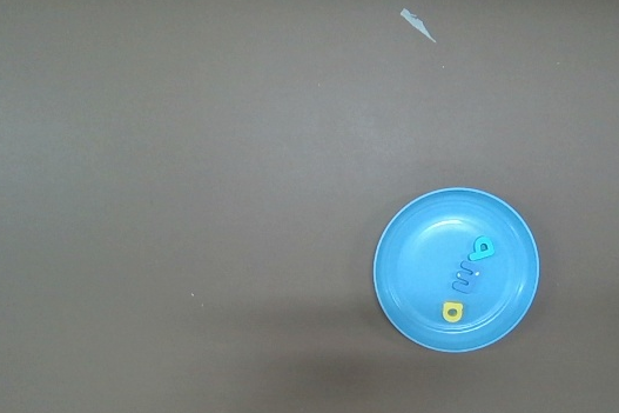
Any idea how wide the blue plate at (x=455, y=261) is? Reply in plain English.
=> The real width of the blue plate at (x=455, y=261) is roughly 196mm.
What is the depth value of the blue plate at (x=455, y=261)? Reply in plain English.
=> By my estimate, the blue plate at (x=455, y=261) is 557mm from the camera.
